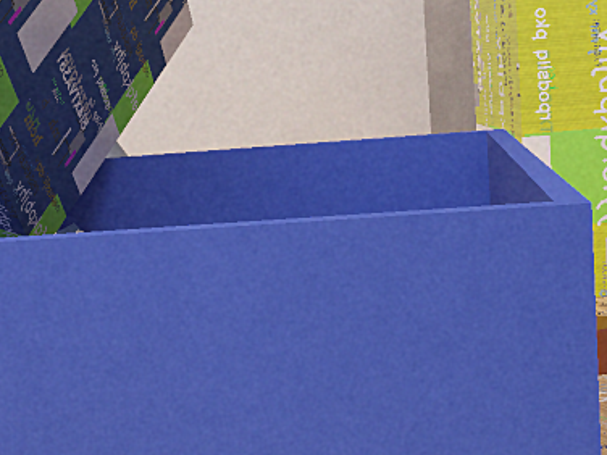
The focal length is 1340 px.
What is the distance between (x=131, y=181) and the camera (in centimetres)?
65.4

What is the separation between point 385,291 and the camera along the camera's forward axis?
0.36 m

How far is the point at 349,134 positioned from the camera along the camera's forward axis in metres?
1.51

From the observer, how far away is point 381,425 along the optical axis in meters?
0.36

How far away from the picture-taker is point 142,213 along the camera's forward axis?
25.83 inches

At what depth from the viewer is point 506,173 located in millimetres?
528

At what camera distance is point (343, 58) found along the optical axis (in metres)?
1.50
